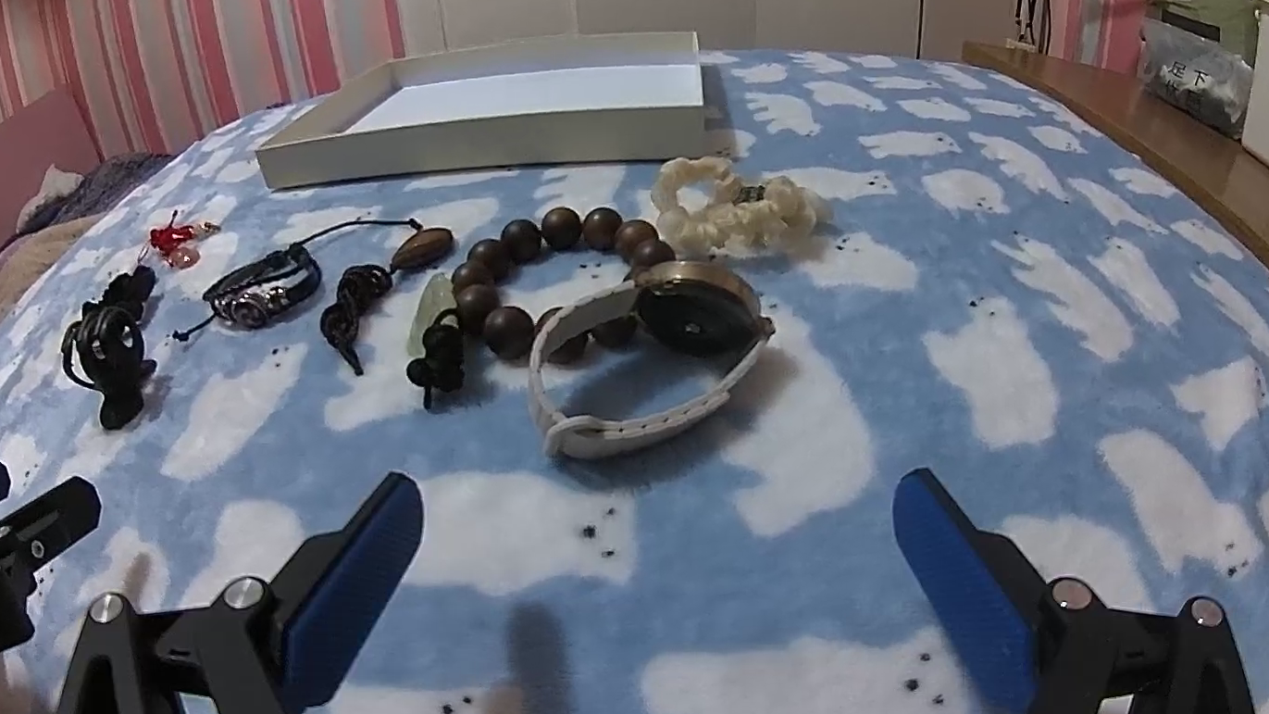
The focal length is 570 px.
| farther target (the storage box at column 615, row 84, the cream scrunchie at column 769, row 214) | storage box |
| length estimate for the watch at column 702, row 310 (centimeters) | 7.9 |
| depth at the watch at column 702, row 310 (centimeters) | 18.0 |
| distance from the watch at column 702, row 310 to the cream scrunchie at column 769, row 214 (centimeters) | 7.6 |
